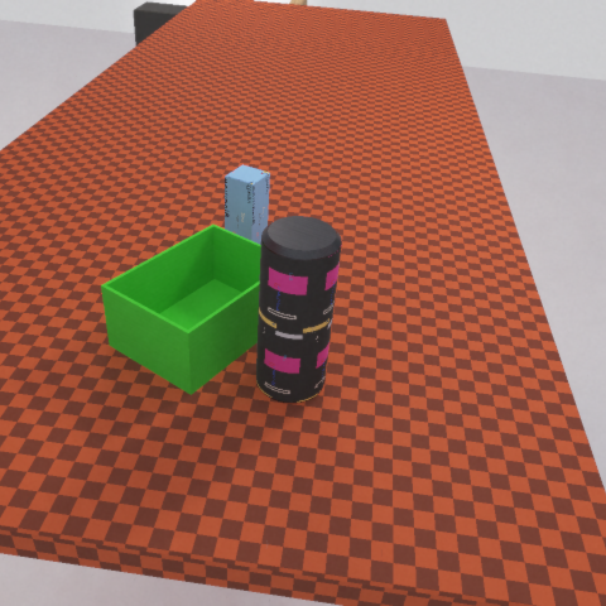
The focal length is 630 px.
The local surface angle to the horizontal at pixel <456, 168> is 0°.
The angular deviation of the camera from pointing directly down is 54°.
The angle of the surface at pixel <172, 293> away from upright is 0°.
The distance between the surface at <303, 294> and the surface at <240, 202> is 9.1 in.
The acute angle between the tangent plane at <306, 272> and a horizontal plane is 90°.
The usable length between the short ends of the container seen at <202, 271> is 4.8 in.
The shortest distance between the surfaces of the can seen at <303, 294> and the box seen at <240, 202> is 6.5 in.
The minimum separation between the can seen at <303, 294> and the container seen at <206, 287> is 0.9 in.
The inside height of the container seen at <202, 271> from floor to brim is 2.2 in.
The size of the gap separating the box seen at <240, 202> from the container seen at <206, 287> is 2.3 in.
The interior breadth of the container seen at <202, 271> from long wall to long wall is 3.3 in.
